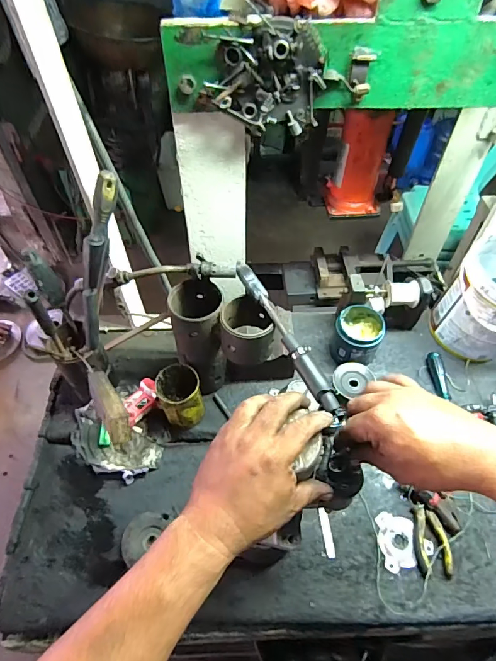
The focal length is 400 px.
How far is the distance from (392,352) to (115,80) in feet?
7.542

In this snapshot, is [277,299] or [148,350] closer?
[148,350]

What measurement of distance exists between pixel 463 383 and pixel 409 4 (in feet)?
2.127

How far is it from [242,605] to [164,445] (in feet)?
0.917

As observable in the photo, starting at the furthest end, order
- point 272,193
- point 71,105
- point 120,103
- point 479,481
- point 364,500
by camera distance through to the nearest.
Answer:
point 272,193, point 120,103, point 364,500, point 71,105, point 479,481

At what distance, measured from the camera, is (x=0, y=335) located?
190.4 centimetres

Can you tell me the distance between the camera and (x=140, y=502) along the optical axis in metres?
0.689

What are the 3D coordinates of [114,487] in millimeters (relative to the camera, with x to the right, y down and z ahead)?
(-230, 270, 697)

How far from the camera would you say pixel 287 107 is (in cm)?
65.6

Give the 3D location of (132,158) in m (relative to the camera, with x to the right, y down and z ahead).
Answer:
(-0.592, -0.879, 2.073)

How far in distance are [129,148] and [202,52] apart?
1604 millimetres

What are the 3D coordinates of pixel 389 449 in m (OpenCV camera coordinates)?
(0.125, 0.105, 0.358)

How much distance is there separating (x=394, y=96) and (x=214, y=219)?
15.60 inches

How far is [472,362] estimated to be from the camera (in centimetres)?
83.1

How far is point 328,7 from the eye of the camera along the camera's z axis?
61.8 cm

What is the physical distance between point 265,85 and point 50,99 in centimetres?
32.0

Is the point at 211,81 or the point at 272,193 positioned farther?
the point at 272,193

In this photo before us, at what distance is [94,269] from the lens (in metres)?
0.576

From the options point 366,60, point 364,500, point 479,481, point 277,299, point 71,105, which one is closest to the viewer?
point 479,481

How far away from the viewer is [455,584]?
2.000 ft

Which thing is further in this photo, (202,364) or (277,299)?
(277,299)

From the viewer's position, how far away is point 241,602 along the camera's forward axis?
0.610 meters

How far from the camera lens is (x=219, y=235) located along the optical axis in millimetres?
888
